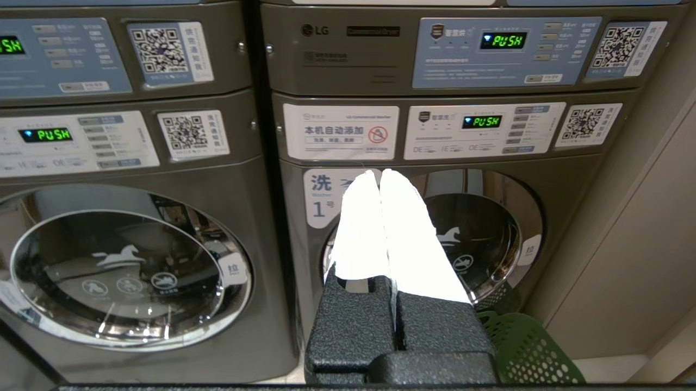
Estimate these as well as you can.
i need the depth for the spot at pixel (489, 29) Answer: 509 millimetres or so.
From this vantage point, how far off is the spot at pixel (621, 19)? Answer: Roughly 525 millimetres.
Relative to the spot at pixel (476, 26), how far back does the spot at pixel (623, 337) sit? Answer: Looks like 648 millimetres.
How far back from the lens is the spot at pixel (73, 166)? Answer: 588 millimetres from the camera.
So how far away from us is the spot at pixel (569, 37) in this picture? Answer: The spot at pixel (569, 37) sits about 531 millimetres away.
